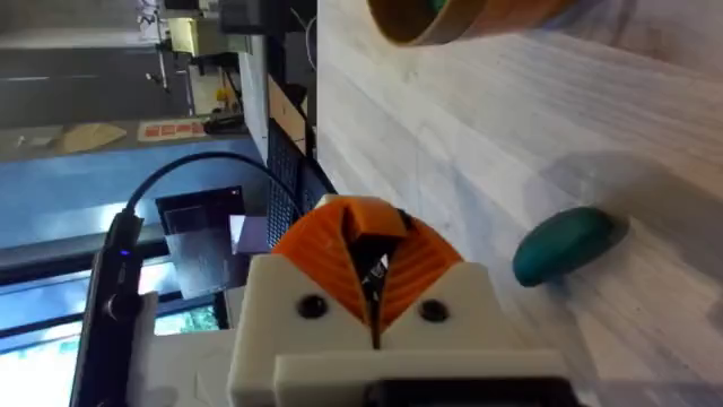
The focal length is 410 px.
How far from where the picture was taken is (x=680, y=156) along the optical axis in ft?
0.663

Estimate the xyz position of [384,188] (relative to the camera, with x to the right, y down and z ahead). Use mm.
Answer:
(24, -12, 553)

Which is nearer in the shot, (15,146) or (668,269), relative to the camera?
(668,269)

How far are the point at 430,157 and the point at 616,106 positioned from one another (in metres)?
0.209

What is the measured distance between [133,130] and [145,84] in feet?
10.078

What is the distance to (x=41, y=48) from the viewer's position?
507.1 cm

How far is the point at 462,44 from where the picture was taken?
0.350 metres

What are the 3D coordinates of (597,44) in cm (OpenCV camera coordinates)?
(13.1, -8.7, 23.5)

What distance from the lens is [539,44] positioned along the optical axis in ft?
0.896

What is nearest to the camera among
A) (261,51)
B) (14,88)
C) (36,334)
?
(261,51)

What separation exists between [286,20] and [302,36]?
33.44 inches

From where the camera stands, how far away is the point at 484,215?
1.174 ft

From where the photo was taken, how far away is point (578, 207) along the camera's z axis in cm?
24.3

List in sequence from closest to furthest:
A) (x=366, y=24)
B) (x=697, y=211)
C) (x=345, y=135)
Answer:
1. (x=697, y=211)
2. (x=366, y=24)
3. (x=345, y=135)

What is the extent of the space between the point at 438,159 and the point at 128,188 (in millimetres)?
2872

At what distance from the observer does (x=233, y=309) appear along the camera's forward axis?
2.766m

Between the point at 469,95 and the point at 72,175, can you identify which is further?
the point at 72,175

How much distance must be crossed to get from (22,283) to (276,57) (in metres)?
2.036

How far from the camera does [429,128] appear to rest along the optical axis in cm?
42.0

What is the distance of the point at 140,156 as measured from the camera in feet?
9.092

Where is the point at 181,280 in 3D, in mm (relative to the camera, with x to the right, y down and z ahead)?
(-863, 389, 1926)

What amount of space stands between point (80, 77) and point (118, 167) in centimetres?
354.0

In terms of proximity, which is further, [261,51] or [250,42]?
[250,42]
